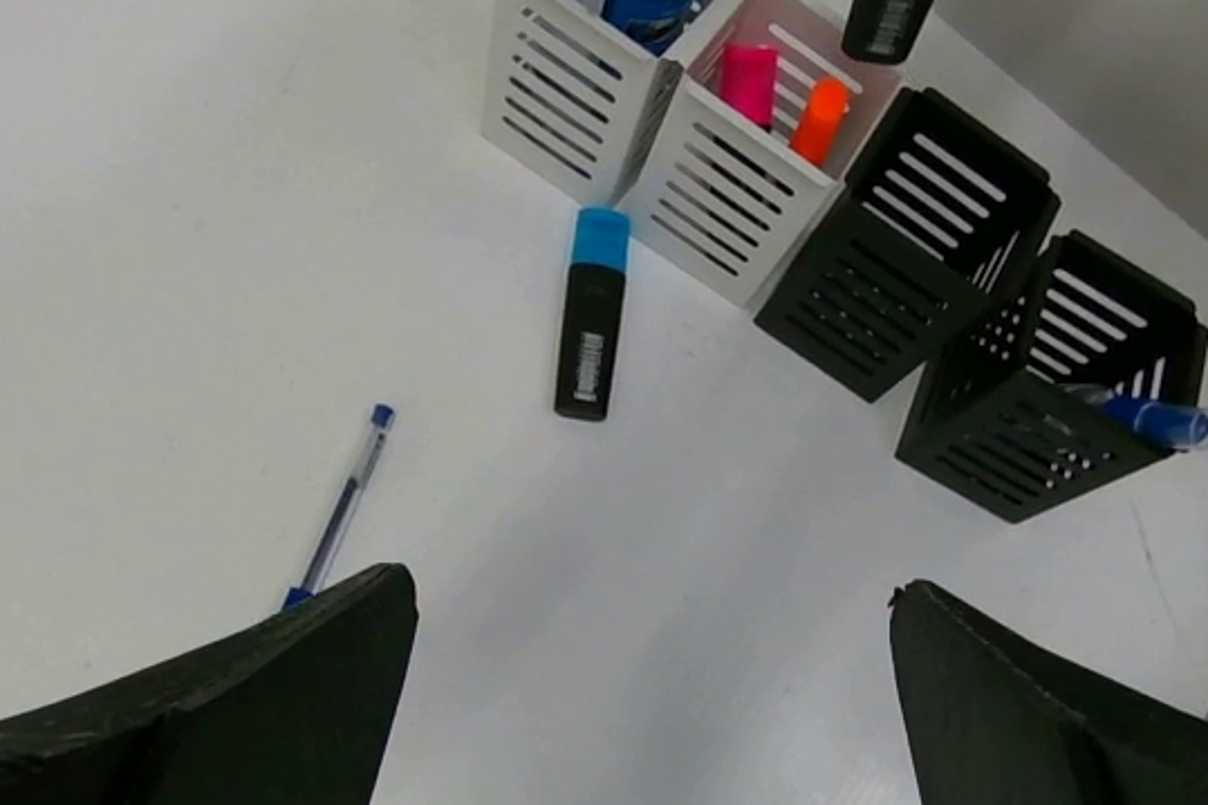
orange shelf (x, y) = can't see any orange shelf
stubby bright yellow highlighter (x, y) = not in view
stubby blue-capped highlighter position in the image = (x=590, y=308)
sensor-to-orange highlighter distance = 36.4 cm
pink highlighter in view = yes
